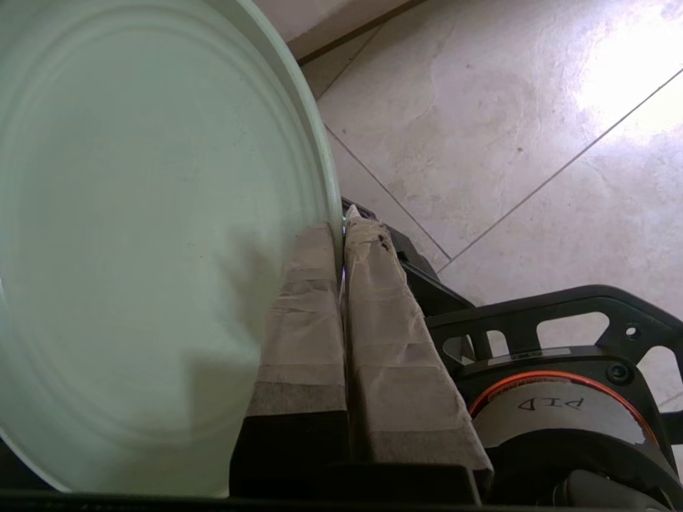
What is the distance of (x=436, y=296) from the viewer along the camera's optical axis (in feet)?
1.71

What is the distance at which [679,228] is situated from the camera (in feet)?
2.06

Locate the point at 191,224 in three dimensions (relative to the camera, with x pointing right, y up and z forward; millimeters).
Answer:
(-65, 14, 194)

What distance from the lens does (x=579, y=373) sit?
22.3 cm

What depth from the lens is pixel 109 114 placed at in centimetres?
18.9

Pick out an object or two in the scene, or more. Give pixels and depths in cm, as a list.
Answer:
- plate (114, 242): 20.5 cm

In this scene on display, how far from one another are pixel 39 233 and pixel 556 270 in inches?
25.50

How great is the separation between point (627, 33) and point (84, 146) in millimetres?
668

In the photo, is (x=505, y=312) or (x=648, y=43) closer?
(x=505, y=312)

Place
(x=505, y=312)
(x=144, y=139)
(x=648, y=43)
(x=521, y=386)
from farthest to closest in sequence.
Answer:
(x=648, y=43)
(x=505, y=312)
(x=521, y=386)
(x=144, y=139)

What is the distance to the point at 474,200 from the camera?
0.69 meters

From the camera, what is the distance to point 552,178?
2.155 ft

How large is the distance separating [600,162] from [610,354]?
0.49 meters

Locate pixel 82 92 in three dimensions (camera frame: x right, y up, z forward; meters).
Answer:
(-0.111, 0.070, 0.187)

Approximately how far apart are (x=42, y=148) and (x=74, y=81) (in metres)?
0.04

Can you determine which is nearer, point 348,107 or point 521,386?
point 521,386

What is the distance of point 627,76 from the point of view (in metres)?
0.61

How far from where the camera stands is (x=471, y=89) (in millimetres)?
666
